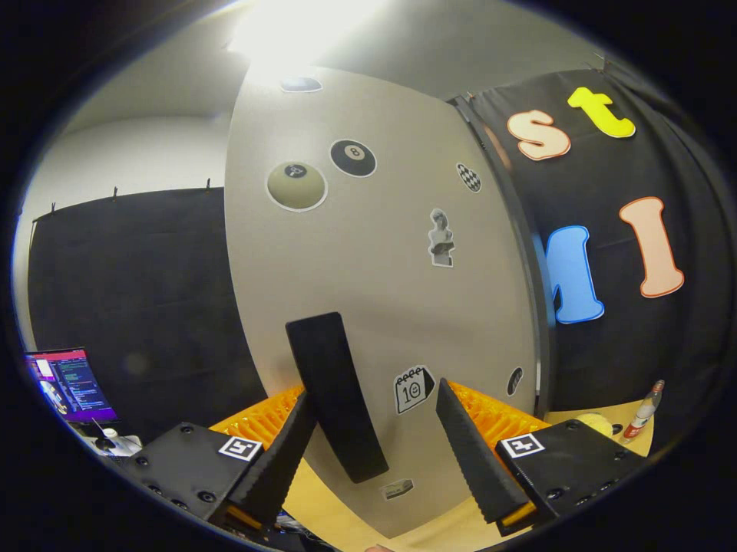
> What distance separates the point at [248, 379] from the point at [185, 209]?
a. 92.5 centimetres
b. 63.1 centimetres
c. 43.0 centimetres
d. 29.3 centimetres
a
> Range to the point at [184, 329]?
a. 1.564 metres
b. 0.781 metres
b
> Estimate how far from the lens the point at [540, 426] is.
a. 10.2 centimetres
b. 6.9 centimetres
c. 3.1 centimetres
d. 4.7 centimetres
b
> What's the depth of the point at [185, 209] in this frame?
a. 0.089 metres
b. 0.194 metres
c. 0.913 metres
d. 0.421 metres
c
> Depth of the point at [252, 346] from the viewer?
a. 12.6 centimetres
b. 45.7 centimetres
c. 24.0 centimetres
a
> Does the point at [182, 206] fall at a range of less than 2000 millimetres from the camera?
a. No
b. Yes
b
